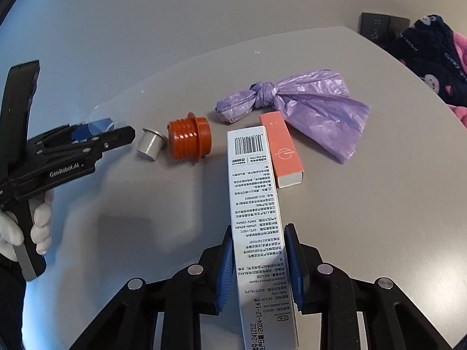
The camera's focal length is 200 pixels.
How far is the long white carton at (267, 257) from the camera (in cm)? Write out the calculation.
True size ≈ 2.6 cm
Edges: (235, 261), (286, 255)
Size in the image = sqrt((286 - 235)^2 + (261 - 255)^2) = 51 px
Distance = focal length * true size / size in the image = 200 * 2.6 / 51 = 10.2 cm
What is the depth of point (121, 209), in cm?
17.2
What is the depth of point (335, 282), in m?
0.067
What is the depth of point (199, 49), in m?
0.289
